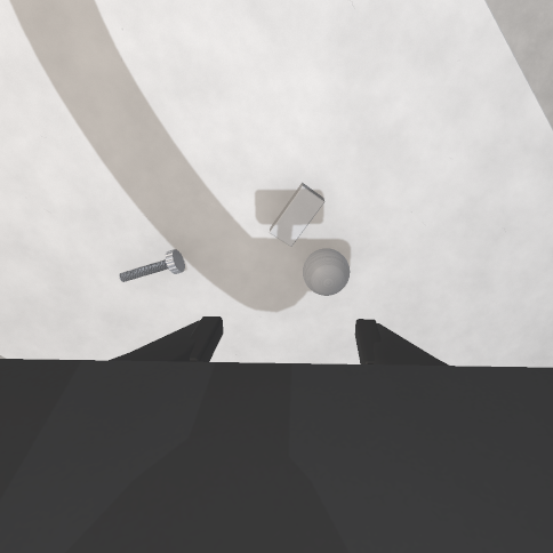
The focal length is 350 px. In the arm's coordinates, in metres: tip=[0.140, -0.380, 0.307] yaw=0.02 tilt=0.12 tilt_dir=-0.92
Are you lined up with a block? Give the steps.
Block: at (296, 215)
Where the gripper would land: (290, 177)
Gap right in the picture ≈ 0.006 m
Gap up in the picture ≈ -0.039 m
Picture right, in the arm's axes = (cos(yaw), sin(yaw)) = (cos(0.02), sin(0.02)) = (1.000, 0.020)
Picture up, in the arm's axes = (-sin(yaw), cos(yaw)) = (-0.020, 1.000)
Move = gap right × picture right + gap up × picture up = 0.006 × (1.000, 0.020) + (-0.039) × (-0.020, 1.000) = (0.007, -0.039) m
Target = tip + move = (0.140, -0.380) + (0.007, -0.039) = (0.147, -0.419) m
Length of the move = √(0.007² + (-0.039)²) = 0.040 m
Lined up (within 0.02 m)? 0.040 ≥ 0.02, so no
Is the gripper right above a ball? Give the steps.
Ball: at (326, 272)
Where the gripper would land: (290, 177)
Gap right in the picture ≈ 0.039 m
Gap up in the picture ≈ -0.095 m
Picture right, in the arm's axes = (cos(yaw), sin(yaw)) = (cos(0.02), sin(0.02)) = (1.000, 0.020)
Picture up, in the arm's axes = (-sin(yaw), cos(yaw)) = (-0.020, 1.000)
Move = gap right × picture right + gap up × picture up = 0.039 × (1.000, 0.020) + (-0.095) × (-0.020, 1.000) = (0.041, -0.094) m
Target = tip + move = (0.140, -0.380) + (0.041, -0.094) = (0.181, -0.474) m
Length of the move = √(0.041² + (-0.094)²) = 0.103 m
Lined up (within 0.02 m)? 0.103 ≥ 0.02, so no
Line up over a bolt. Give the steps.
Bolt: at (170, 262)
Where the gripper would land: (290, 177)
Gap right in the picture ≈ -0.138 m
Gap up in the picture ≈ -0.092 m
Picture right, in the arm's axes = (cos(yaw), sin(yaw)) = (cos(0.02), sin(0.02)) = (1.000, 0.020)
Picture up, in the arm's axes = (-sin(yaw), cos(yaw)) = (-0.020, 1.000)
Move = gap right × picture right + gap up × picture up = -0.138 × (1.000, 0.020) + (-0.092) × (-0.020, 1.000) = (-0.136, -0.095) m
Target = tip + move = (0.140, -0.380) + (-0.136, -0.095) = (0.004, -0.475) m
Length of the move = √((-0.136)² + (-0.095)²) = 0.166 m
Lined up to begin with (within 0.02 m)? 0.166 ≥ 0.02, so no
